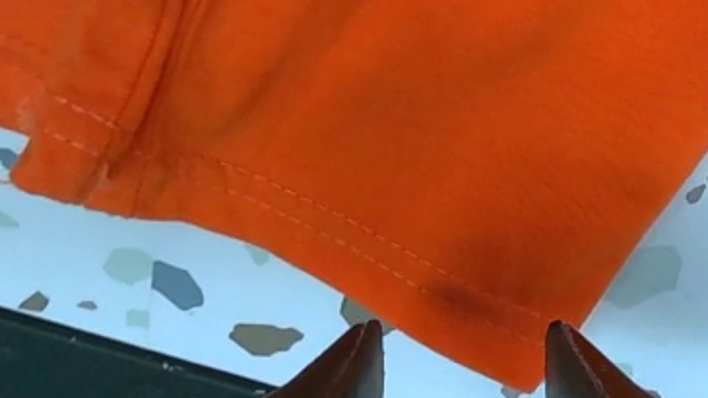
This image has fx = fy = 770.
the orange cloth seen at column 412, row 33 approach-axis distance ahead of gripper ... 4.6 cm
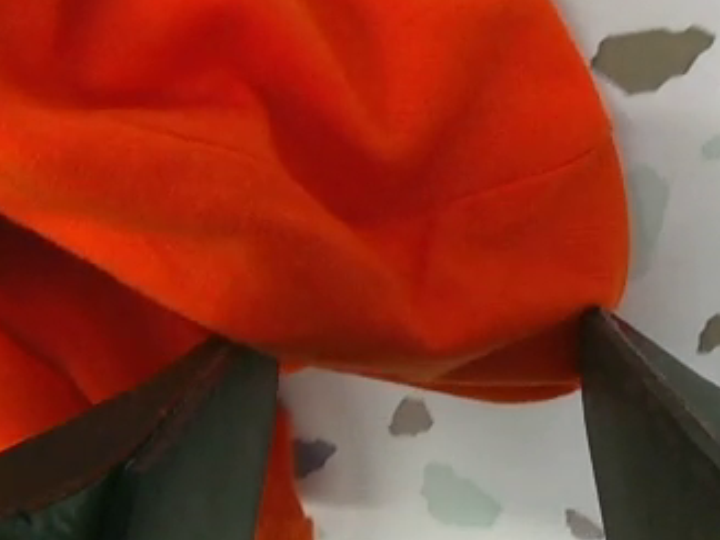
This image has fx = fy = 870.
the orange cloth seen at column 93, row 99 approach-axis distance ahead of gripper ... 1.4 cm
